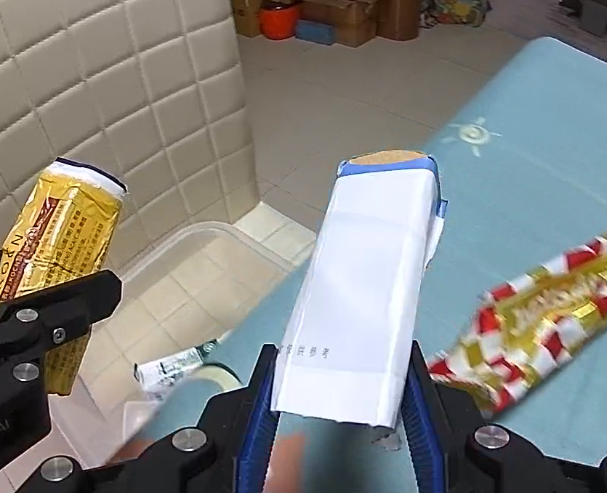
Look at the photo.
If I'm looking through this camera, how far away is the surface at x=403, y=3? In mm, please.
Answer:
1971
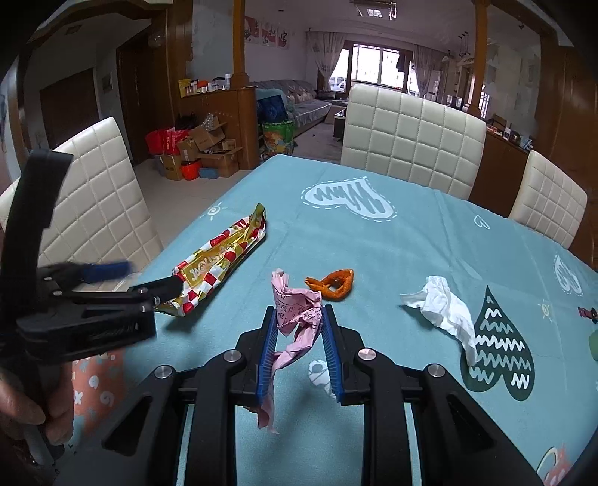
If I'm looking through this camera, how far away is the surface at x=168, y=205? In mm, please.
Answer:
1773
